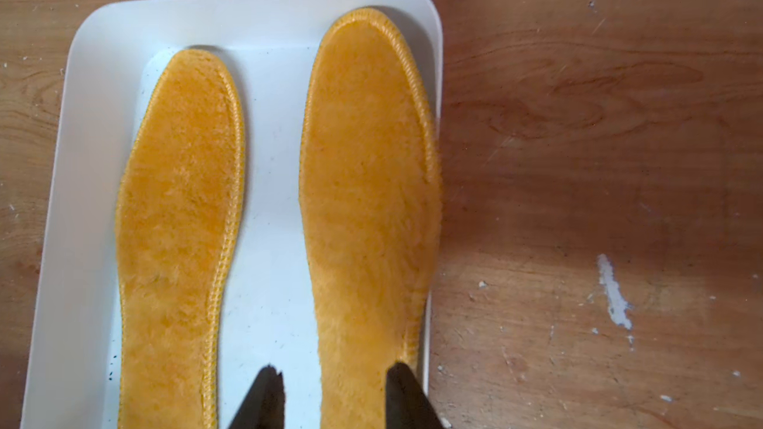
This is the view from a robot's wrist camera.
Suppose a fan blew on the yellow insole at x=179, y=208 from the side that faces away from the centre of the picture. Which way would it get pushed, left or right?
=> Right
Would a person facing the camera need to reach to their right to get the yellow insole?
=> Yes
